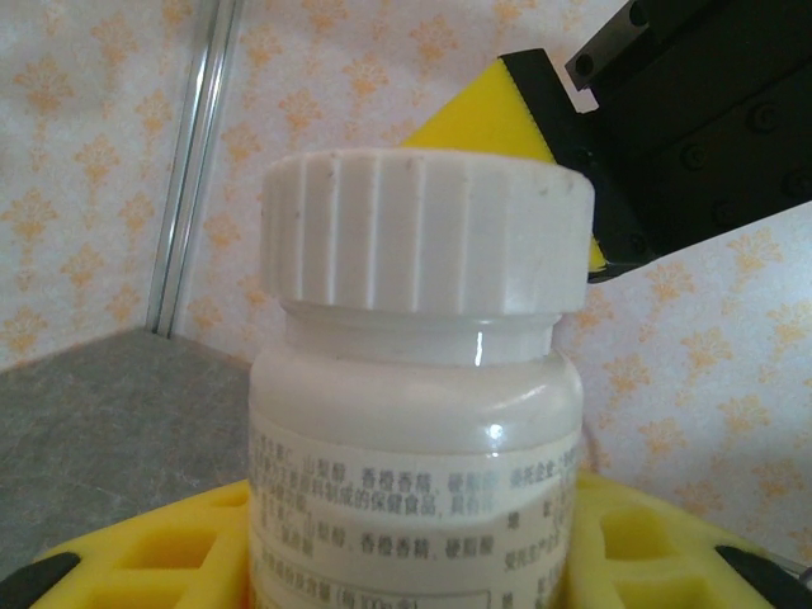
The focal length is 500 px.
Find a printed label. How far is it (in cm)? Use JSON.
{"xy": [359, 529], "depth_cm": 4.7}
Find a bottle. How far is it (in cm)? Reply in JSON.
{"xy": [415, 402], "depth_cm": 4.6}
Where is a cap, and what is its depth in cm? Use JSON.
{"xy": [373, 229], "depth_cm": 4.6}
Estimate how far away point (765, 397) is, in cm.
58.6
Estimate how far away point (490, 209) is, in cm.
4.6
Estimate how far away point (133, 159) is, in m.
0.591
